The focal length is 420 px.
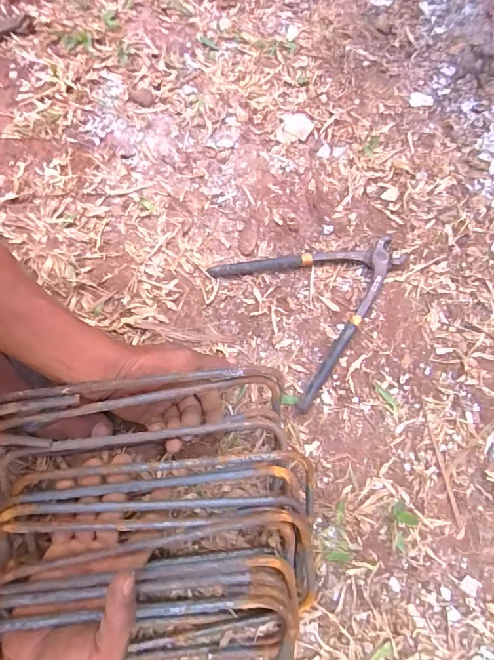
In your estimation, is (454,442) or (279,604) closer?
(279,604)

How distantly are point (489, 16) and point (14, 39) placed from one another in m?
0.71

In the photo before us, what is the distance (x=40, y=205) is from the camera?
50.9 cm

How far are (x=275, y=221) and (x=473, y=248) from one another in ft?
0.78

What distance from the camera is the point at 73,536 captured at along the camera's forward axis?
0.33 meters

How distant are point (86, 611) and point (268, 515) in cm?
14.6

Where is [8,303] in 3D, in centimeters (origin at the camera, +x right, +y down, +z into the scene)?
(-17.5, -2.0, 30.6)

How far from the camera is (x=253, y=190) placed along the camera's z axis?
1.796 feet

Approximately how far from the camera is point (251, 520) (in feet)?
1.07

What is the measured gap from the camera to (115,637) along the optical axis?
27.1 cm

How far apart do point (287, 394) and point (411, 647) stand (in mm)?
242

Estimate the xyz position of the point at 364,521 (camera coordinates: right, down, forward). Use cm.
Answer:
(11.1, 18.0, 39.3)

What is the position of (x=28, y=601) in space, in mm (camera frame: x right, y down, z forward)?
(-160, 198, 305)

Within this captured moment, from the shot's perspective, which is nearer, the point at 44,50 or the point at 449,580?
the point at 449,580

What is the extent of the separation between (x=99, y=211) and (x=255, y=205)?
19.6 cm

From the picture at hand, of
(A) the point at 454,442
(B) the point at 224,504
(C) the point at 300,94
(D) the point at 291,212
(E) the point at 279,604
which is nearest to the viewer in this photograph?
(E) the point at 279,604

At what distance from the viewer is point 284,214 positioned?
53.0 cm

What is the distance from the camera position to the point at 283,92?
0.61m

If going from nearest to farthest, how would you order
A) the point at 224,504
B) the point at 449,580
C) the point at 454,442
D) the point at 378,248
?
the point at 224,504, the point at 449,580, the point at 454,442, the point at 378,248

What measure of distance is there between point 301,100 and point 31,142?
1.228ft

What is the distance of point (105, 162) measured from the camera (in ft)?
1.82

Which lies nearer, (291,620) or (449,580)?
(291,620)

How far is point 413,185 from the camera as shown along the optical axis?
0.53 meters
